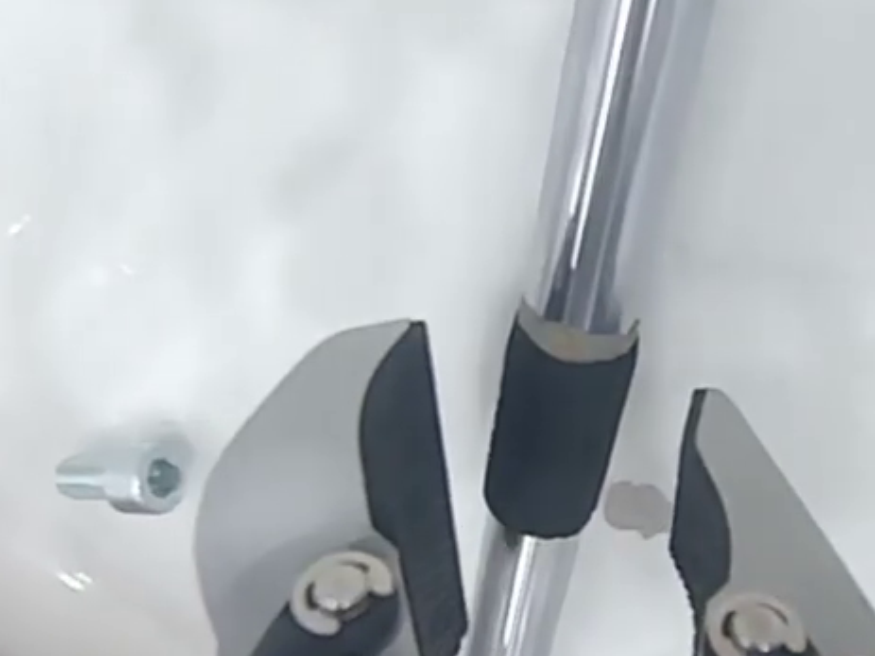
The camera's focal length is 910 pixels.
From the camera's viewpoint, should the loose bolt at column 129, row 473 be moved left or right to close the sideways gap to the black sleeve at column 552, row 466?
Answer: right
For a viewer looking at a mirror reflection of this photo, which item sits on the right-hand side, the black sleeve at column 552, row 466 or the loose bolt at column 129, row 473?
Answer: the loose bolt
